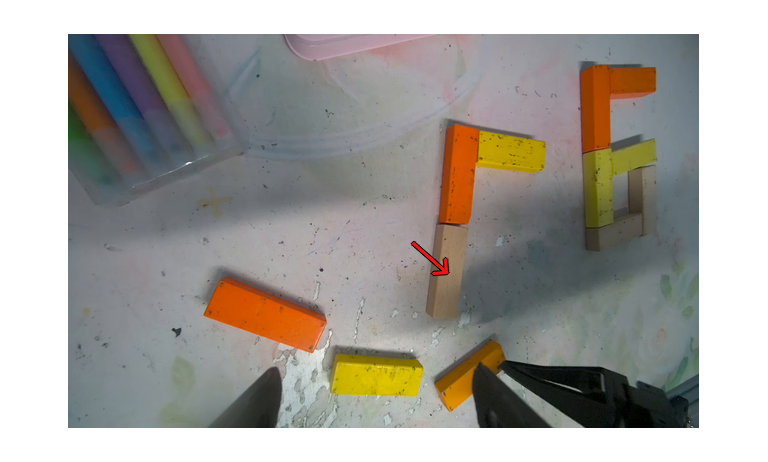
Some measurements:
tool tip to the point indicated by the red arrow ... 14.5 cm
